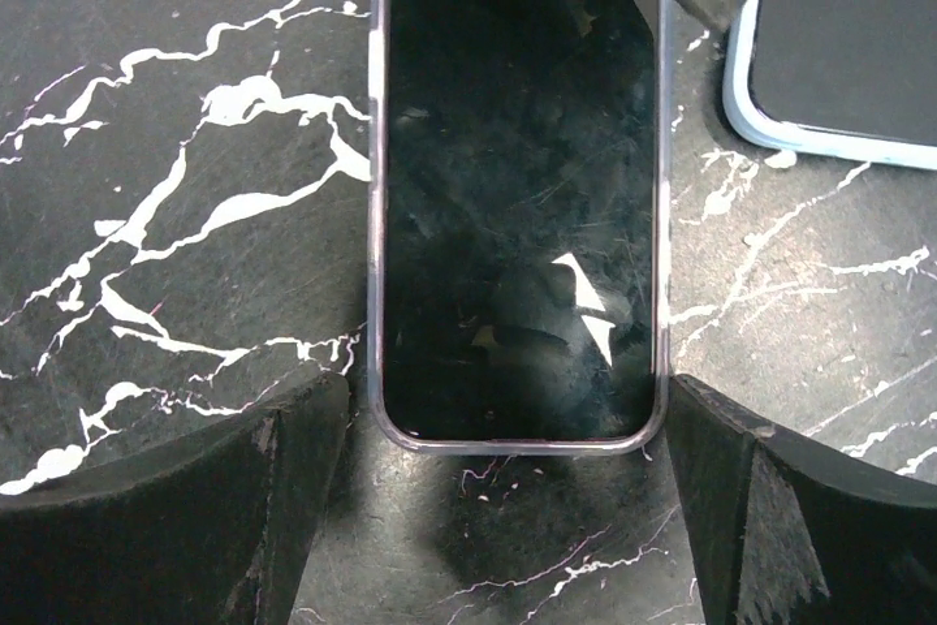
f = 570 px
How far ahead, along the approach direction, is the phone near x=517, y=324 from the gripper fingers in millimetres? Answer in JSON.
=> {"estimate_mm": 13}
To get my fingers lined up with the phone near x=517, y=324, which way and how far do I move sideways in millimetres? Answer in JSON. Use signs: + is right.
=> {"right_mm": 4}
